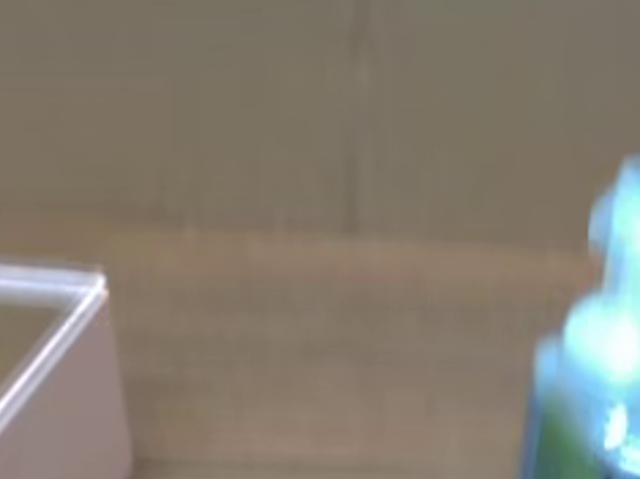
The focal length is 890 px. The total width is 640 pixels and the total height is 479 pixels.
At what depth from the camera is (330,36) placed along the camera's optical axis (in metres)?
0.593

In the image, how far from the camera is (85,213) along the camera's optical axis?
69.1cm

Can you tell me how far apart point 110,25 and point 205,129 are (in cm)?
9.6

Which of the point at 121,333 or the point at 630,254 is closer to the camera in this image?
the point at 630,254

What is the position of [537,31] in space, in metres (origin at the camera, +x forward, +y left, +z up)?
(0.563, -0.137, 0.130)

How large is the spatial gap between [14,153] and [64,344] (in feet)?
1.282

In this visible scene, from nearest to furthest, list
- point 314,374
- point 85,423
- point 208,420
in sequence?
1. point 85,423
2. point 208,420
3. point 314,374

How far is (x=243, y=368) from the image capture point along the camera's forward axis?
0.493 m

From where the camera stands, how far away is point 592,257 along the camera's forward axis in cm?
61.4

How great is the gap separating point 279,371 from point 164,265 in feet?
0.510

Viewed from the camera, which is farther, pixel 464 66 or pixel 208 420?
pixel 464 66

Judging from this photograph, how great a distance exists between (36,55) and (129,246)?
6.02 inches

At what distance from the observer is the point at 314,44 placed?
0.598 m

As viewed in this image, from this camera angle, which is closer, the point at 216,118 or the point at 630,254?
the point at 630,254

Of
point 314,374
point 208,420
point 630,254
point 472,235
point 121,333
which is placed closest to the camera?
point 630,254

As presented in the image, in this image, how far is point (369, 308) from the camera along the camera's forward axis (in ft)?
1.816

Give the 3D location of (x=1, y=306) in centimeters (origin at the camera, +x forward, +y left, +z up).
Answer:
(38.1, 13.8, -2.9)

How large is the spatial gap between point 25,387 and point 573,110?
1.329 feet

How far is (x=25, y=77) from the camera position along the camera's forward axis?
0.652 metres

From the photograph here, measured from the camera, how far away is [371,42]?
58.9 cm

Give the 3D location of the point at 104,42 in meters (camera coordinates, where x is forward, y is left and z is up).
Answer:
(0.628, 0.151, 0.138)

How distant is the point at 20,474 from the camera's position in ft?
0.981

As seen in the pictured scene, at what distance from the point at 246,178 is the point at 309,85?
85 mm
